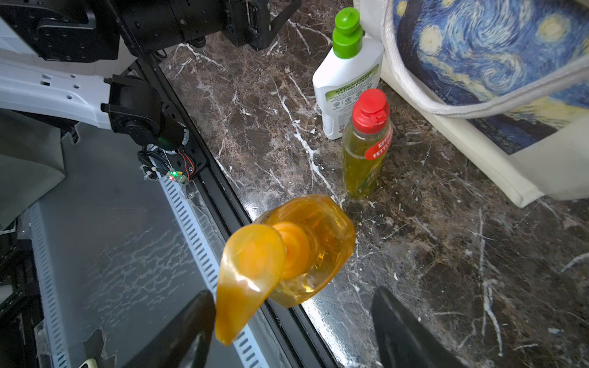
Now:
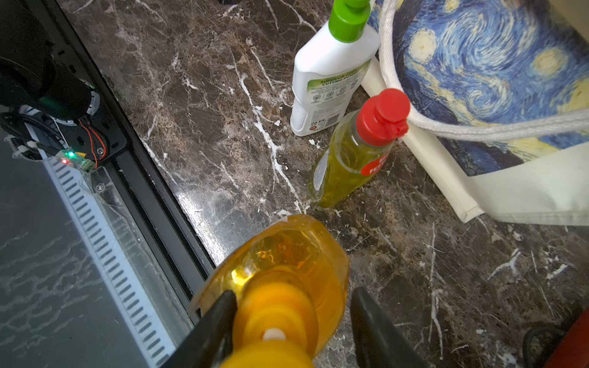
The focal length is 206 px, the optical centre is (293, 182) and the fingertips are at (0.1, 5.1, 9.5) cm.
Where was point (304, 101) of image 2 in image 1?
[327, 109]
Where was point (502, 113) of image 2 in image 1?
[520, 85]
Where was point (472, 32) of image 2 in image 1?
[472, 18]
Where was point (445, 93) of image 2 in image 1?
[461, 77]
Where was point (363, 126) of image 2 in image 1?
[355, 121]
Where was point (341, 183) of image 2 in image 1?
[355, 171]
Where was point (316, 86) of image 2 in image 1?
[333, 96]
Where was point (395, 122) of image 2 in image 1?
[374, 113]
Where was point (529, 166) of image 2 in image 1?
[565, 133]
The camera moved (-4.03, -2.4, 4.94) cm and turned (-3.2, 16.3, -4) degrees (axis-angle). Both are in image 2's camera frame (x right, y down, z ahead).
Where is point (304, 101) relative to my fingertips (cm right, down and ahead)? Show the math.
In image 1: (327, 109)
Lens distortion: small
With the camera's turn undone = (327, 109) rotated by (3.2, -16.3, 4) degrees = (274, 97)
Shift in x = 274 - 304 = -30 px
Pixels from centre = 274 - 293 = -19 px
Depth = (focal length × move right - pixels from centre × move ahead) / shift = (206 × (-4.03) - (-19) × 4.94) / (-30) = (-830.18 - (-93.86)) / (-30) = -736.32 / (-30) = 24.5 cm
Right of the camera ≈ 1.3 cm
Down from the camera ≈ -9.0 cm
Offset = (right, down, depth) - fingertips = (1.3, -9.0, 24.5) - (0.1, 5.1, 9.5) = (1.2, -14.1, 15.0) cm
Between the fingers? no
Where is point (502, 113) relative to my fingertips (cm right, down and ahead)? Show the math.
In image 1: (520, 85)
Lens distortion: small
With the camera's turn undone = (520, 85) rotated by (3.2, -16.3, 4) degrees = (427, 105)
Shift in x = 427 - 502 = -75 px
Pixels from centre = 427 - 293 = 134 px
Depth = (focal length × move right - pixels from centre × move ahead) / shift = (206 × (-4.03) - 134 × 4.94) / (-75) = (-830.18 - 661.96) / (-75) = -1492.14 / (-75) = 19.9 cm
Right of the camera ≈ 20.2 cm
Down from the camera ≈ -6.3 cm
Offset = (right, down, depth) - fingertips = (20.2, -6.3, 19.9) - (0.1, 5.1, 9.5) = (20.1, -11.4, 10.4) cm
Between the fingers? no
